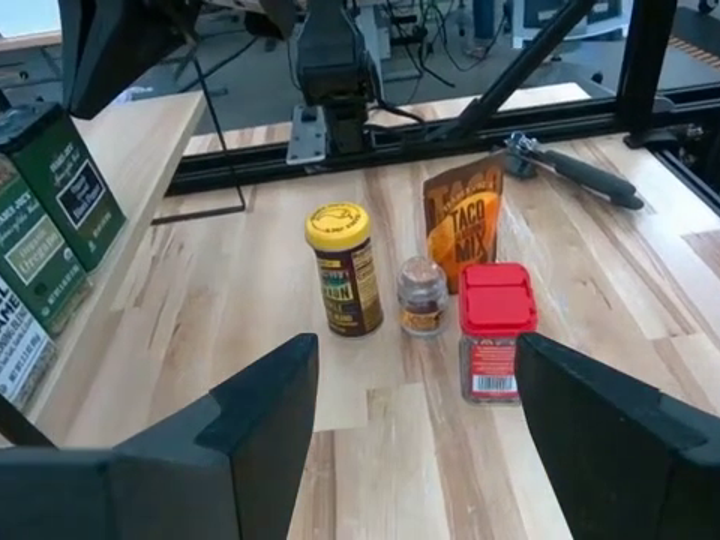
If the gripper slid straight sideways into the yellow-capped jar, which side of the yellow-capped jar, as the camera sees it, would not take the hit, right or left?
Left.

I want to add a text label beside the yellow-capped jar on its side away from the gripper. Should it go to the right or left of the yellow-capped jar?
Left.

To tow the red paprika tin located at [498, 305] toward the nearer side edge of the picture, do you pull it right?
Yes.

